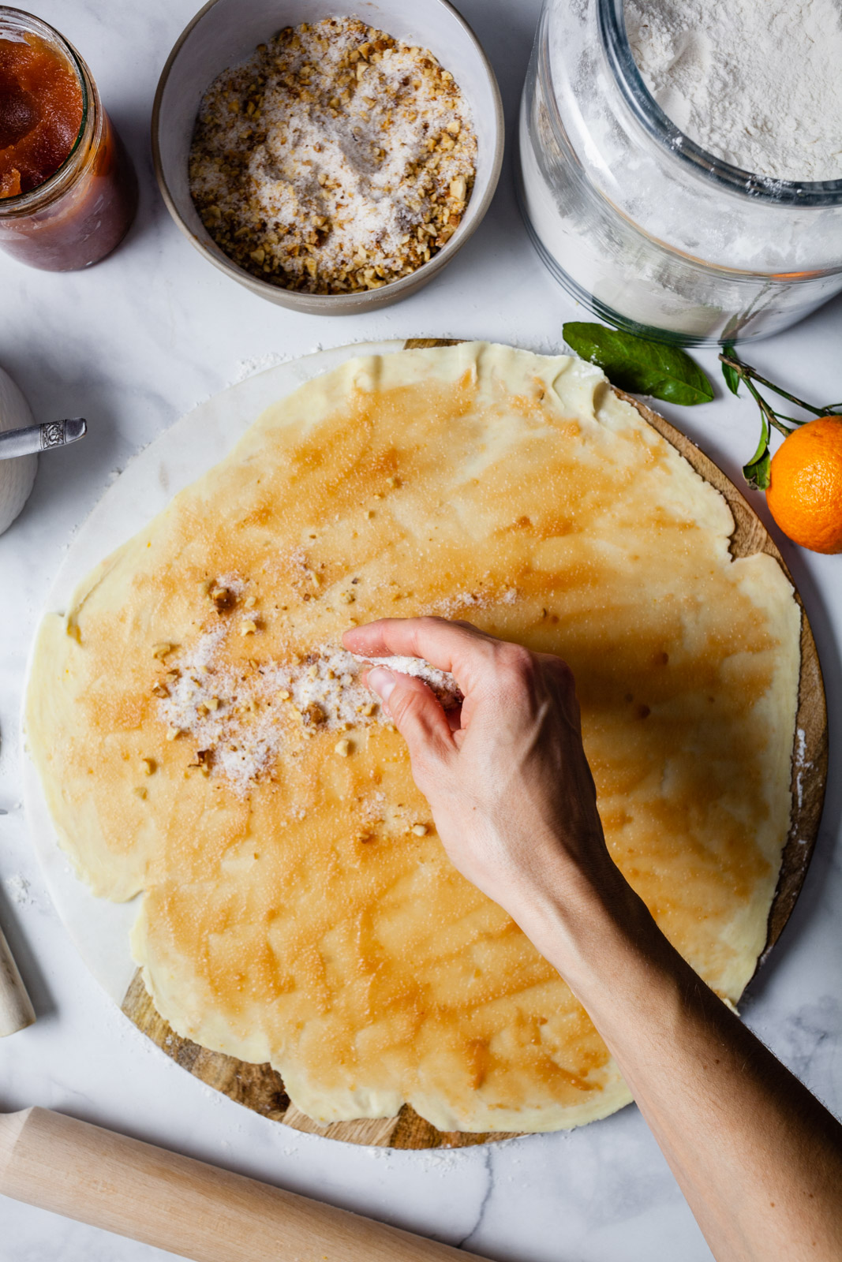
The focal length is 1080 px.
(1) If I'm looking through this camera, how far away is the point at [461, 546]?
Solution: 49.1 centimetres.
(2) is the wooden serving board closer than 30 centimetres to the camera
(yes/no)
Solution: No.
(3) Compute the depth of the chopped walnut in bowl located at [334, 159] in camera coordinates.
Solution: 46.8 centimetres.
(4) How far away does the point at [39, 185] sit from the point where this was shot?
Solution: 43.0 centimetres.
